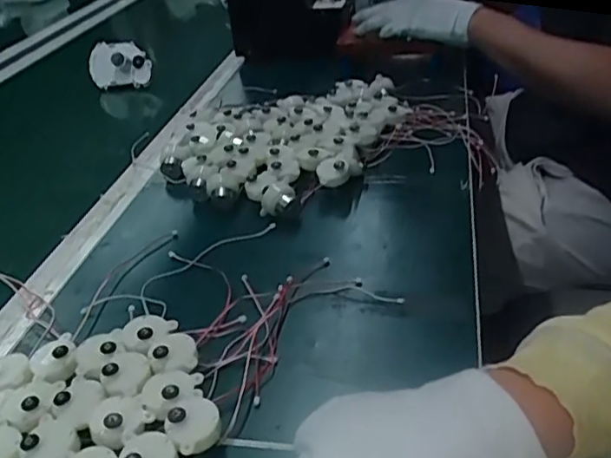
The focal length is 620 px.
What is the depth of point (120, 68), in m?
0.932
